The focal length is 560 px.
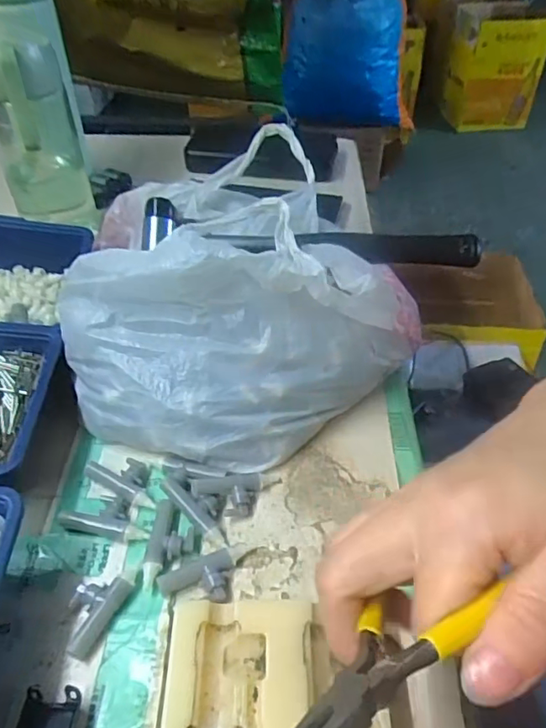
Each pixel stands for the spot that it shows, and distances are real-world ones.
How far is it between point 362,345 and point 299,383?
4.5 centimetres

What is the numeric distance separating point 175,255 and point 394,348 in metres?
0.145

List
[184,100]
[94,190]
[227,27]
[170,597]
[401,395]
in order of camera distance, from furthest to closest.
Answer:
[184,100], [227,27], [94,190], [401,395], [170,597]

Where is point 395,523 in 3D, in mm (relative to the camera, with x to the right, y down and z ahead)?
(40, 52, 181)

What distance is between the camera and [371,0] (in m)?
1.694

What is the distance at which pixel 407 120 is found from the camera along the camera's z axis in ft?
6.498

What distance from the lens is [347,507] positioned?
0.309 meters

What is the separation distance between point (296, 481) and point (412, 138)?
1.985 m

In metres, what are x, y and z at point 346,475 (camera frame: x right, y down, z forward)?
(0.043, 0.065, 0.325)

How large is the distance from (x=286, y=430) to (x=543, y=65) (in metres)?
2.561

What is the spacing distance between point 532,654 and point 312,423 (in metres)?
0.197

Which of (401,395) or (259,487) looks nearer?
(259,487)

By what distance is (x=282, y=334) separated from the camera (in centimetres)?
31.4

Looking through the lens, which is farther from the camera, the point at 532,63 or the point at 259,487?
the point at 532,63

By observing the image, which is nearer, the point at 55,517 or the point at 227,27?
the point at 55,517

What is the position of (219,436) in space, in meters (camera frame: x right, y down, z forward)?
(-0.030, 0.041, 0.312)

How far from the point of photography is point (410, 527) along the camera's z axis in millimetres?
176

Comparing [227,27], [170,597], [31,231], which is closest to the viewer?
[170,597]

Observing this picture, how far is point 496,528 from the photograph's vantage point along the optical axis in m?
0.158

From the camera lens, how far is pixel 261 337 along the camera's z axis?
313mm

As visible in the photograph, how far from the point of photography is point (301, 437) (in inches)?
13.04

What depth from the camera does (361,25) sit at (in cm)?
171.5

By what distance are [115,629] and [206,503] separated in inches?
2.89
